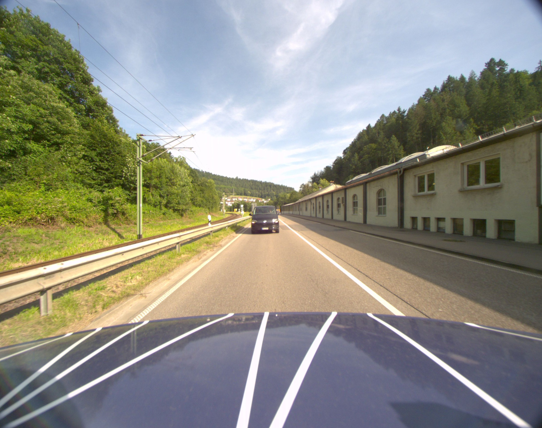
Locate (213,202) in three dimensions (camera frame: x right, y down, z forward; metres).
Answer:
(-20.84, -4.04, 71.68)

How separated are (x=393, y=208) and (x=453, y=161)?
5.29 meters

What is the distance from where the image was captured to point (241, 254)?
780cm

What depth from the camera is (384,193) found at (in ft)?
53.5

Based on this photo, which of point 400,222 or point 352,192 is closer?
point 400,222

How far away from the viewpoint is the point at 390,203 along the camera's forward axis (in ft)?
50.1

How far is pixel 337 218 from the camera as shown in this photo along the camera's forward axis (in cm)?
2680

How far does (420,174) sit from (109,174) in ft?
117

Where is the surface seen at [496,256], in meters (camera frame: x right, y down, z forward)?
(6.81, 1.28, 6.20)

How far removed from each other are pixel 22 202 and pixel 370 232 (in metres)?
23.1

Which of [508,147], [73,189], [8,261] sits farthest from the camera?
[73,189]

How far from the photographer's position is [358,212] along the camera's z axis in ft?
67.3

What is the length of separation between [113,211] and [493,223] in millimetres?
26351

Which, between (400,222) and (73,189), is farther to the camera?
(73,189)

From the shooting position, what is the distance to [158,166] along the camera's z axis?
98.9 feet

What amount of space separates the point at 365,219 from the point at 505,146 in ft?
37.2

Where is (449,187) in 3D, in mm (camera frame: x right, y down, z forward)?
(8992, -1356, 10288)

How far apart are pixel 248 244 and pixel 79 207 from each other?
15670 mm

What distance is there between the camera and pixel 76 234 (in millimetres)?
14090

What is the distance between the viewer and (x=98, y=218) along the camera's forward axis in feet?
58.0

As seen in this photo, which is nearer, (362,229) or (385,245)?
(385,245)

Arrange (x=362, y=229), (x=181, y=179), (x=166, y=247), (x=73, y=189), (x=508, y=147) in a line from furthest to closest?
(x=181, y=179) > (x=73, y=189) > (x=362, y=229) > (x=508, y=147) > (x=166, y=247)

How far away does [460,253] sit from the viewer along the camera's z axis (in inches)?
260
